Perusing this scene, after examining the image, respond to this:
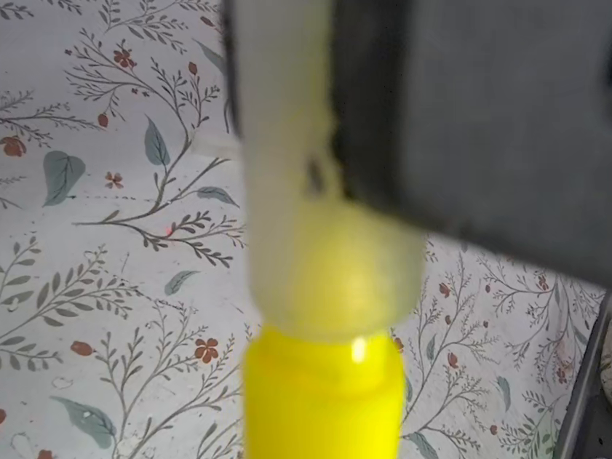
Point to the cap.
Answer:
[319,243]

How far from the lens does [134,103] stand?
30.1 centimetres

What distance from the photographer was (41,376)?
0.679ft

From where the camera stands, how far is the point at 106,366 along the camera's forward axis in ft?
0.73

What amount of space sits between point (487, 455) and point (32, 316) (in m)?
0.29

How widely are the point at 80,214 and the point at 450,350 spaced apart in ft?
0.85

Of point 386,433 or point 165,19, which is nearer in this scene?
point 386,433

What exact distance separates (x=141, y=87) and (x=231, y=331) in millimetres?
150

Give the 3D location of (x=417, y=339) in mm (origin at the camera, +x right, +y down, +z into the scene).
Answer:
(79, 74, 340)

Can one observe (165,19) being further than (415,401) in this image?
Yes

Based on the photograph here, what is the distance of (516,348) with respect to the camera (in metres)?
0.40

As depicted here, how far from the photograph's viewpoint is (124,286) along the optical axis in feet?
0.80

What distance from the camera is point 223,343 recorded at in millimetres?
257

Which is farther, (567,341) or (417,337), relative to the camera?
(567,341)

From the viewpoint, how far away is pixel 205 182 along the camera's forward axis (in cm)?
30.1

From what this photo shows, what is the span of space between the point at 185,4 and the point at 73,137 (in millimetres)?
143

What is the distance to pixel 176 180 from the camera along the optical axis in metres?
0.29

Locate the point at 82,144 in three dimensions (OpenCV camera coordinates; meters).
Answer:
(-0.118, -0.040, 0.271)
